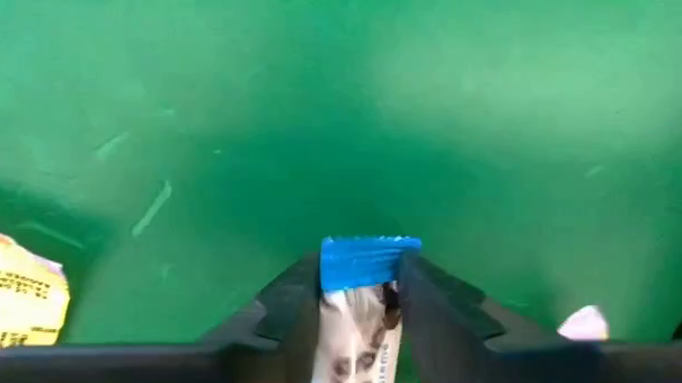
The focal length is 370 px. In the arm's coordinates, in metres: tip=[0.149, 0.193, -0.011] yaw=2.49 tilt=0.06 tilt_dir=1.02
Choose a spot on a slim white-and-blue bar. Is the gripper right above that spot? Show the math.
Slim white-and-blue bar: at (357, 304)
Where the gripper would land: (361, 265)
Error right in the image ≈ -0.003 m
Error up in the image ≈ 0.000 m
Image right, in the arm's axes = (cos(yaw), sin(yaw)) = (cos(2.49), sin(2.49)) = (-0.795, 0.606)
Image up, in the arm's axes = (-sin(yaw), cos(yaw)) = (-0.606, -0.795)
Move = error right · image right + error up · image up = -0.003 · (-0.795, 0.606) + 0.000 · (-0.606, -0.795) = (0.002, -0.002) m
Goal = tip + move = (0.149, 0.193) + (0.002, -0.002) = (0.151, 0.191) m
Length of the move = √(0.002² + (-0.002)²) = 0.003 m
Lined up (within 0.02 m)? 0.003 < 0.02, so yes
